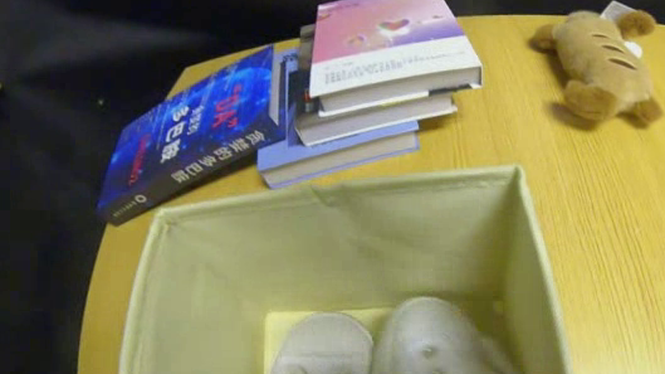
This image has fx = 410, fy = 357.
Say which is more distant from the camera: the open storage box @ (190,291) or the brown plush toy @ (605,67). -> the brown plush toy
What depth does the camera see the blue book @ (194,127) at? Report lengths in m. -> 0.45 m
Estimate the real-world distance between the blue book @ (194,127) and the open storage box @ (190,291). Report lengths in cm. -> 27 cm
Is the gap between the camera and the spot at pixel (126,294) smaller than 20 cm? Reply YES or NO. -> NO
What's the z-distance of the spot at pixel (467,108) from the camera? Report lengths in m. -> 0.44 m
